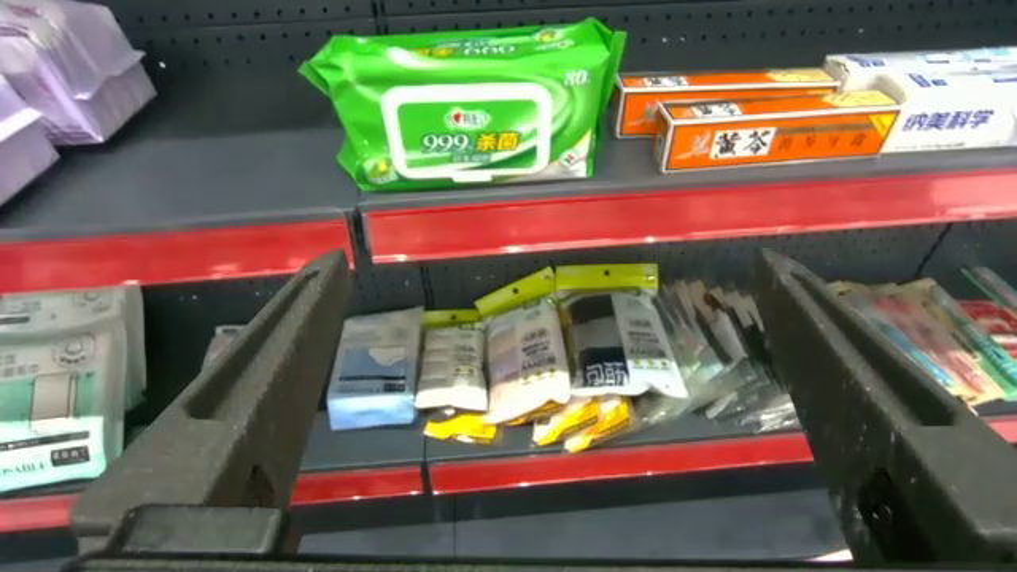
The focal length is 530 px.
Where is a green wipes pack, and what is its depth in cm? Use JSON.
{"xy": [471, 105], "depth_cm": 34.8}
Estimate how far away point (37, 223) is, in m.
0.40
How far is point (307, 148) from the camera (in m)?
0.47
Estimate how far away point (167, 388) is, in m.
0.78
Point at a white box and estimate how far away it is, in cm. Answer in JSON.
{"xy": [958, 108], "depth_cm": 42.1}
